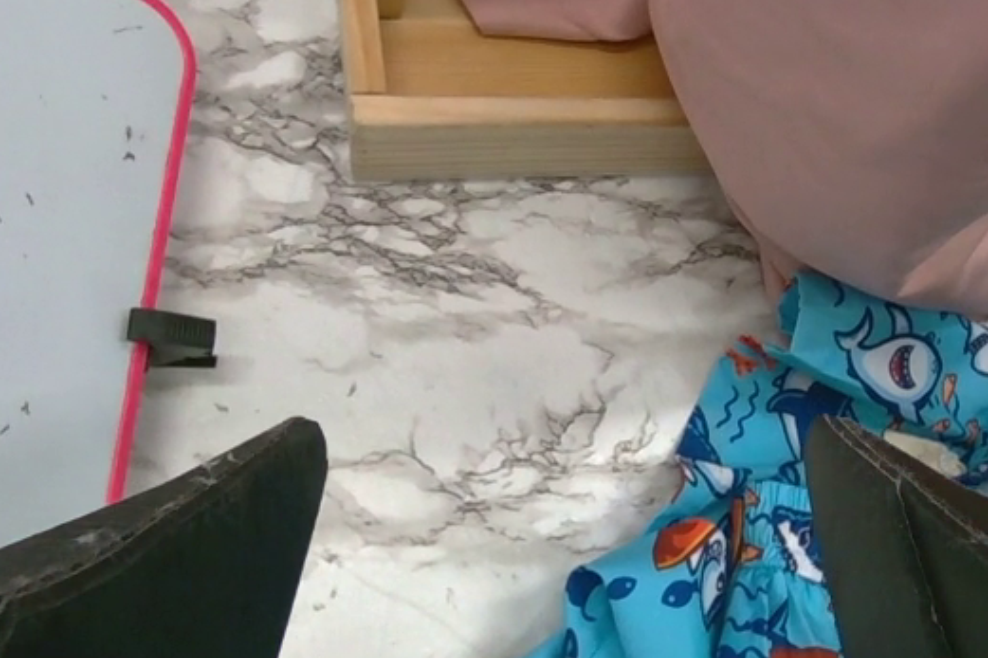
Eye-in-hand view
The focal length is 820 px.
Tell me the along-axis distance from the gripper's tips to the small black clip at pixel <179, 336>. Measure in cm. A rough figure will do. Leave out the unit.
12
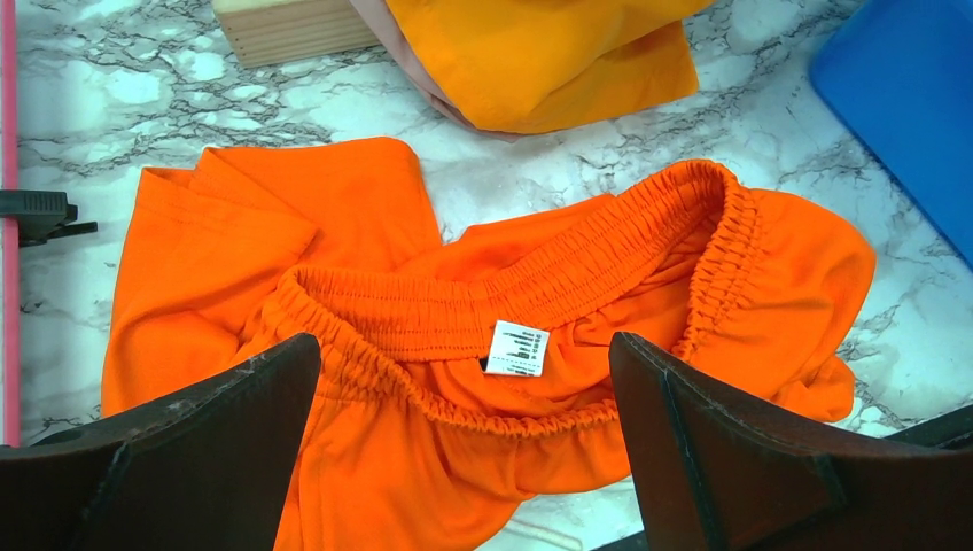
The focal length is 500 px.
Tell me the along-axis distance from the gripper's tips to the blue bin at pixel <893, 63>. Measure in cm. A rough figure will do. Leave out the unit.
24
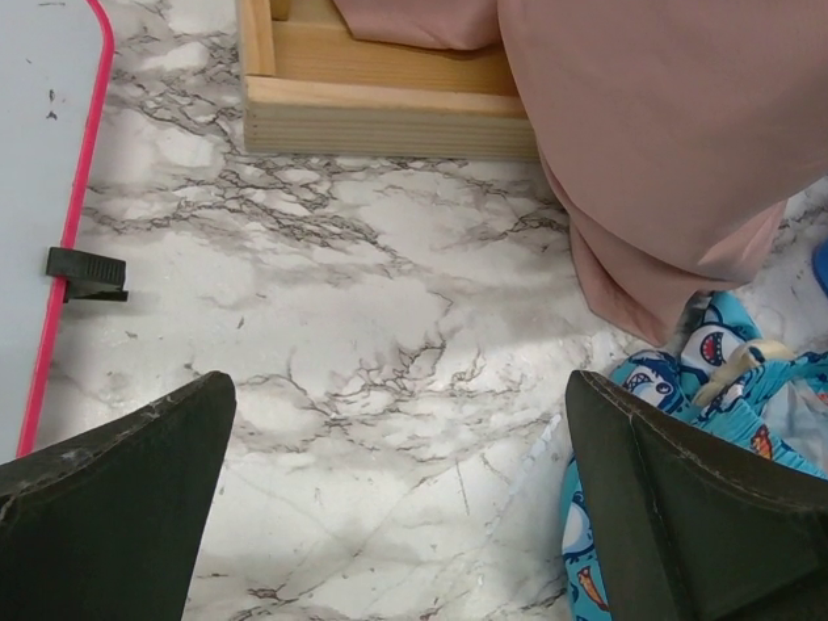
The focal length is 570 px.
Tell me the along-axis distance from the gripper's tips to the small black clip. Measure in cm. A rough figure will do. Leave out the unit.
10
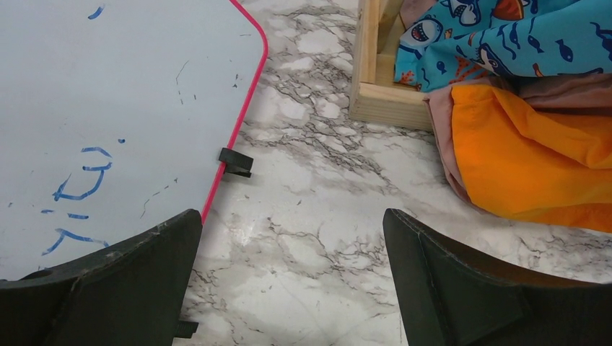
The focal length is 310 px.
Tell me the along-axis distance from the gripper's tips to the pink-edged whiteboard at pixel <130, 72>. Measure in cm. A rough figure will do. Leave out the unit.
13
